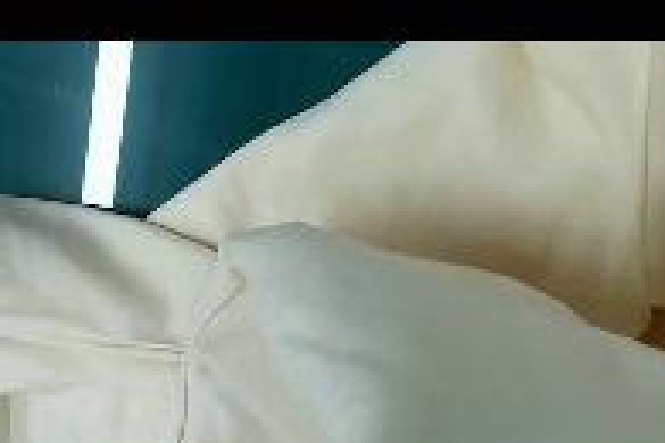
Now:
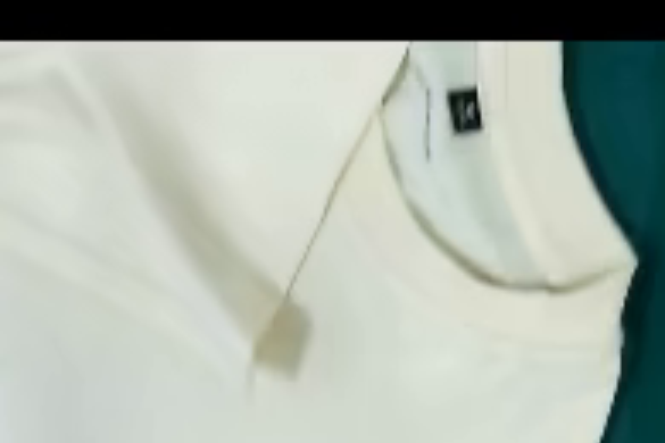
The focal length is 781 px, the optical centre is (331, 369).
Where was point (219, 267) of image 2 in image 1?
out of view
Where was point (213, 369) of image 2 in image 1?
out of view
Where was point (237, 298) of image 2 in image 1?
out of view
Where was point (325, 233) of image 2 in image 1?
out of view
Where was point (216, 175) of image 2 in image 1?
out of view
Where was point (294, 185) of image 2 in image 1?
out of view
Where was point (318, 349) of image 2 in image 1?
out of view
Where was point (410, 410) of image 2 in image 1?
out of view
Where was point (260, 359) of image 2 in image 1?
out of view
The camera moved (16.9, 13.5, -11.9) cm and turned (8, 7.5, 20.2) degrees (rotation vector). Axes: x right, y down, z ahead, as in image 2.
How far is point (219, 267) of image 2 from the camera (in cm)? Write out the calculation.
In image 1: out of view, so can't triangulate
Depth ≈ 35.3 cm
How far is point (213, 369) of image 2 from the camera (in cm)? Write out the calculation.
In image 1: out of view, so can't triangulate
Depth ≈ 36.6 cm
